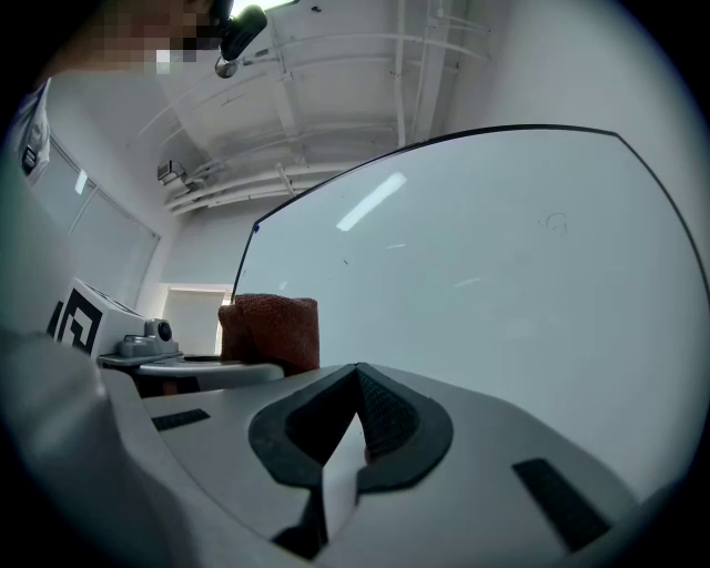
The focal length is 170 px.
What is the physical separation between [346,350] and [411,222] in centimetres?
21.9

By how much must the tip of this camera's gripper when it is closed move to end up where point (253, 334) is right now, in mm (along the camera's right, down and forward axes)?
(-66, -16, -2)

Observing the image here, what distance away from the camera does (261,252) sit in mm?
454

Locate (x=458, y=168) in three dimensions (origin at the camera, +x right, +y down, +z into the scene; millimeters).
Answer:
(180, -204, 237)

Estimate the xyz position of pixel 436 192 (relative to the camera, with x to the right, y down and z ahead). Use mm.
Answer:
(131, -149, 244)

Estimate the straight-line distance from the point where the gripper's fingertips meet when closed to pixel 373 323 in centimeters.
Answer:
12.7

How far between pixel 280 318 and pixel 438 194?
11.22 inches

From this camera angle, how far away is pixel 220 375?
79 mm

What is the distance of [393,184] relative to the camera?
0.29m

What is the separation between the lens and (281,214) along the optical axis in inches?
18.43

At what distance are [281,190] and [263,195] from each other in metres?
0.25

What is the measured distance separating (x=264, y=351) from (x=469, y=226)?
0.28 meters

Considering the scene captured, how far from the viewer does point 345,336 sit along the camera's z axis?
24.4 centimetres

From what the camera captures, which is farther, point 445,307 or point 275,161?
point 275,161

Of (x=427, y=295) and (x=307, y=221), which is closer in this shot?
(x=427, y=295)

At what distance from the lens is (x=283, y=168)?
135.0 centimetres

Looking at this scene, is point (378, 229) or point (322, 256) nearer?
point (378, 229)

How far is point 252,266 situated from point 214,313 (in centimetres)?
170.4

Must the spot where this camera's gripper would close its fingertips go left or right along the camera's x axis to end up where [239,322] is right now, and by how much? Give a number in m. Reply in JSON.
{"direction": "left", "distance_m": 0.073}

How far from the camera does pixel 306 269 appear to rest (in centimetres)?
33.1

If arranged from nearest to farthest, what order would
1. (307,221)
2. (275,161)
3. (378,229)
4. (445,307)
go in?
(445,307) → (378,229) → (307,221) → (275,161)

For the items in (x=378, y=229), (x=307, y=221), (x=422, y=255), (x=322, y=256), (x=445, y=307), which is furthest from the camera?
(x=307, y=221)

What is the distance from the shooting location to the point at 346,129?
5.307ft

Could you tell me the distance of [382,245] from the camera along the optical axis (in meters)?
0.26

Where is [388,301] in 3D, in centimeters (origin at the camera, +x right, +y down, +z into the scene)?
(4.3, 2.6, 22.9)

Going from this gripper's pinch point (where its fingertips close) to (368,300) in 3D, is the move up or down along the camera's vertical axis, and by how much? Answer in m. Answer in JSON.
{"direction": "up", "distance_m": 0.027}

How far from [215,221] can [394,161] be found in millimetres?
2594
